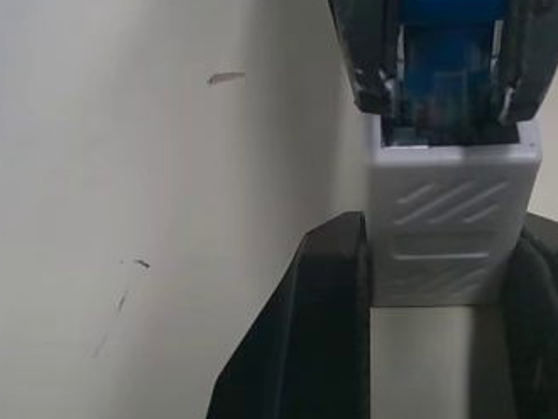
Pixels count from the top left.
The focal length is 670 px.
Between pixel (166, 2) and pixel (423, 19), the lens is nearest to pixel (423, 19).
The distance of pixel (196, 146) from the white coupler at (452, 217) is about 5.5 centimeters.
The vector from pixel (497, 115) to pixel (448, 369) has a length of 3.8 centimeters.
